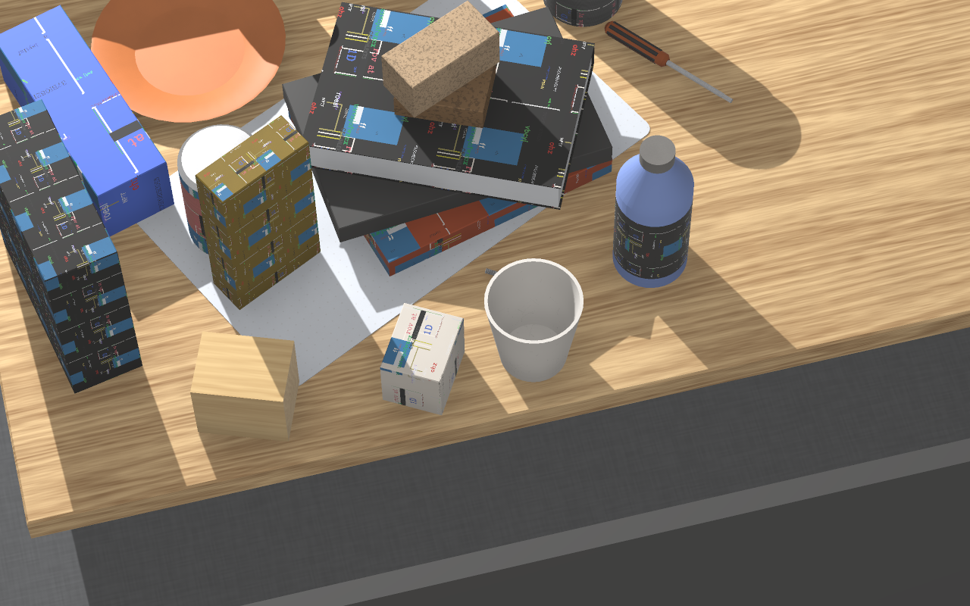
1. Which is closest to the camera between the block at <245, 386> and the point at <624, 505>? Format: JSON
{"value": "block at <245, 386>"}
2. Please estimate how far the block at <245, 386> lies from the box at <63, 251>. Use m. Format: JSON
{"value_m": 0.19}
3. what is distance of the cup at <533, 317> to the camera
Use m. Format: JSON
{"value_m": 2.54}
